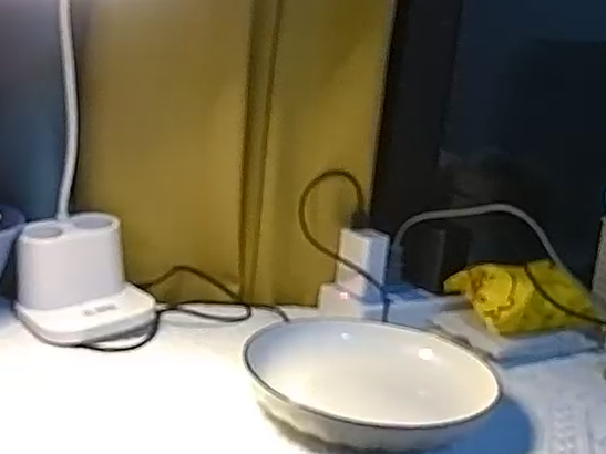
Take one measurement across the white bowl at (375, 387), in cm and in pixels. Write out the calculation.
Physical size ≈ 17.2 cm
Edge pixels: (251, 377), (500, 396)
Size in the image = √((500 − 251)² + (396 − 377)²) = 250 px
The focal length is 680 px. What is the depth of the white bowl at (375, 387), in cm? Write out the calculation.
Distance from the camera = focal length × physical size ÷ size in the image = 680 × 17.2 ÷ 250 = 46.8 cm
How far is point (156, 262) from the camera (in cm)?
60.7
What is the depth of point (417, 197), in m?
0.72
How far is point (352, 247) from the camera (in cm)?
62.3
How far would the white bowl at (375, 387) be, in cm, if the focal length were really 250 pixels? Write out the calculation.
Distance from the camera = focal length × physical size ÷ size in the image = 250 × 17.2 ÷ 250 = 17.2 cm
